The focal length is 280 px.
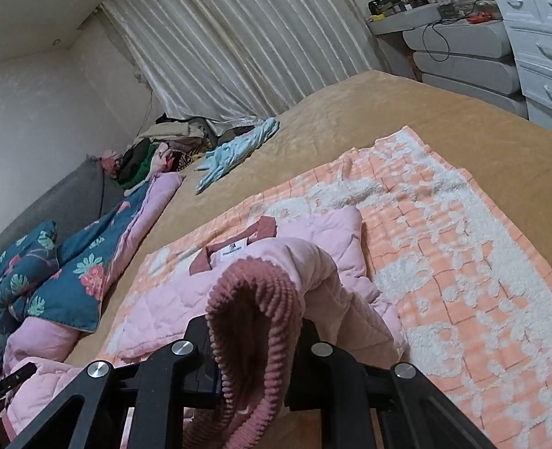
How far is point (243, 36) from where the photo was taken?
225.4 centimetres

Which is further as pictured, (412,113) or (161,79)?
(161,79)

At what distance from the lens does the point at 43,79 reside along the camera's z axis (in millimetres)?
1839

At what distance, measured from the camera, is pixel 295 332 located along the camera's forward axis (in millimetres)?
65

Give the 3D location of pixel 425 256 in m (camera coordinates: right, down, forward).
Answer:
(0.215, 0.044, 0.351)

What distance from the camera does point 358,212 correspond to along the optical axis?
1.510ft

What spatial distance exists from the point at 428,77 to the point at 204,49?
208.5 cm

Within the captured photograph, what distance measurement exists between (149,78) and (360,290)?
3.02 metres

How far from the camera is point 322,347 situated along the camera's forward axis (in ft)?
0.26

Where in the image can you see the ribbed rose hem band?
[254, 336]

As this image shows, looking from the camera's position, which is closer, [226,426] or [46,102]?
[226,426]

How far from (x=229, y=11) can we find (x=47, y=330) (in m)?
2.88

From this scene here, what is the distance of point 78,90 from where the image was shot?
2307 millimetres

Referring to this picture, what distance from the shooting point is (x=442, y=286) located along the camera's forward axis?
0.977 ft

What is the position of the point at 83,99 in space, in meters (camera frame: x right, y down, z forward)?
(-2.163, -1.460, 2.353)

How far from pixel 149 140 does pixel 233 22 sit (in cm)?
143.2

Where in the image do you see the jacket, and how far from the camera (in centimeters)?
(173, 291), 52.0 centimeters

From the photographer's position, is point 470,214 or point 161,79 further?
point 161,79

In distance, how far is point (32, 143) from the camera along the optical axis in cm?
162.0
